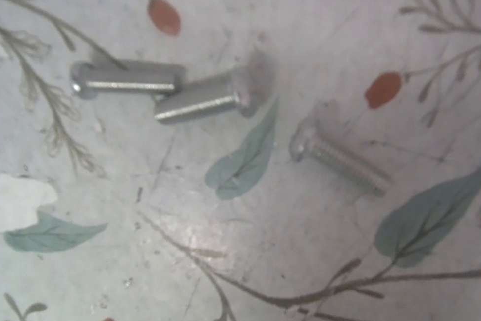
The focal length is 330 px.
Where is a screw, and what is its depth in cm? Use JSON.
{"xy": [309, 141], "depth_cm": 7.5}
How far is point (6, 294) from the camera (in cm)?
10.4
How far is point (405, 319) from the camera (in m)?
0.09
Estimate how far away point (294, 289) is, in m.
0.09
